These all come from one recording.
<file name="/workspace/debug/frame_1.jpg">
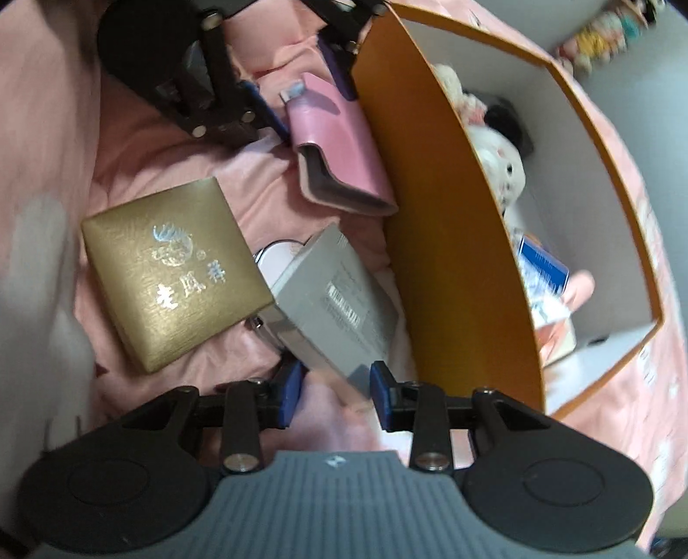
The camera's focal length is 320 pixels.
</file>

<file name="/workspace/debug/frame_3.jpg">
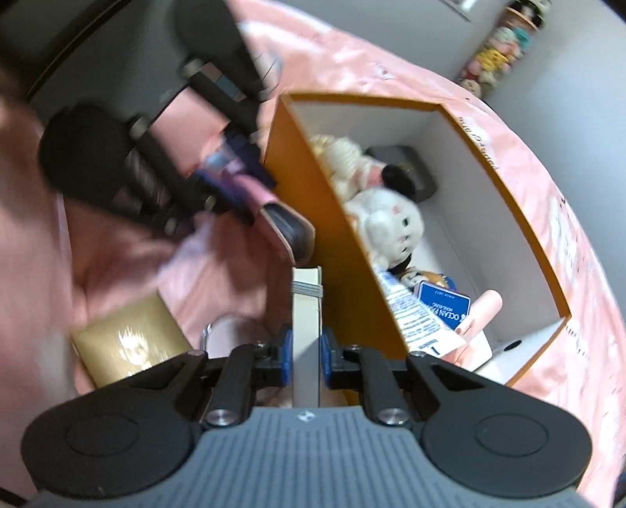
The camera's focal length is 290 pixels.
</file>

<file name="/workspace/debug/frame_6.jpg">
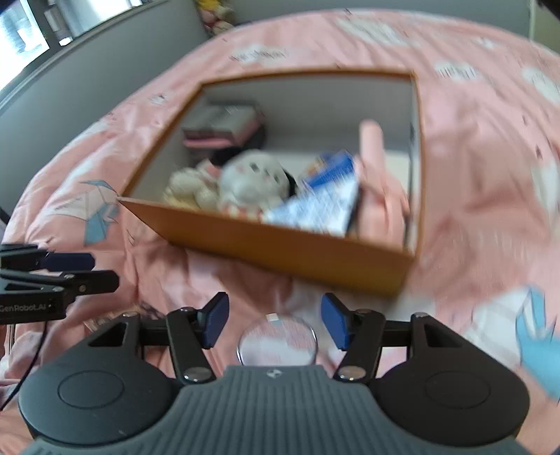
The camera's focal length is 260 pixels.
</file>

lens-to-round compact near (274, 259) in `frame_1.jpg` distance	17 cm
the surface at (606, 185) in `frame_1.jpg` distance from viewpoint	23 cm
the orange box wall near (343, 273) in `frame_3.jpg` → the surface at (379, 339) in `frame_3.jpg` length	5 cm
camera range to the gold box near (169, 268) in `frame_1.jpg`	10 cm
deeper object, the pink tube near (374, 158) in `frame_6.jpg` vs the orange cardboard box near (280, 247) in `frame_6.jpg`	the pink tube
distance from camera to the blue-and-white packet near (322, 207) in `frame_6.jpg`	20 cm
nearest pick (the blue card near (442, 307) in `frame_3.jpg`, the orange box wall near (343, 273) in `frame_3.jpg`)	the orange box wall
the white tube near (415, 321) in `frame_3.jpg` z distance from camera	19 cm
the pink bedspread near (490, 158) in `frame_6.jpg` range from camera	22 cm
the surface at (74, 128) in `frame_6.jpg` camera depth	103 cm
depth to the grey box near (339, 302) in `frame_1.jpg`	18 cm
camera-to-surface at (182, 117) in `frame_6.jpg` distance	32 cm
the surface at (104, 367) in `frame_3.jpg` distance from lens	12 cm
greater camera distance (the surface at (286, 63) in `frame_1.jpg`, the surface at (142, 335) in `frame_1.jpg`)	the surface at (286, 63) in `frame_1.jpg`
